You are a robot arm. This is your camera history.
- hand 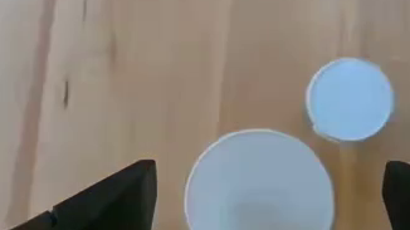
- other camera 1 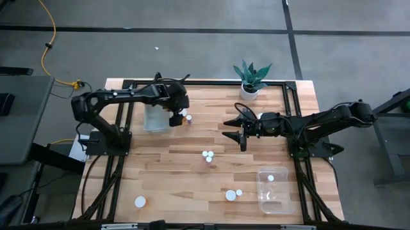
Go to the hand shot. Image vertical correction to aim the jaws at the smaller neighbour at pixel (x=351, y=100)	up
